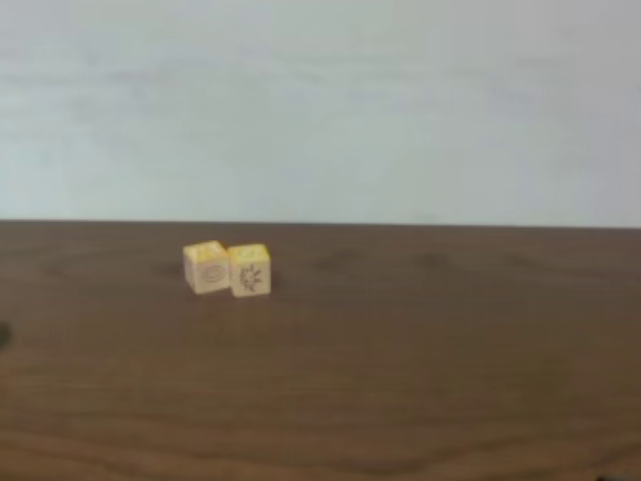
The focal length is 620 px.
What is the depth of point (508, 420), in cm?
35.8
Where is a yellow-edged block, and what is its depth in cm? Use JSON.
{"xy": [247, 254], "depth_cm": 47.7}
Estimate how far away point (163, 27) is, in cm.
52.0
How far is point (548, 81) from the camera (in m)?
0.52
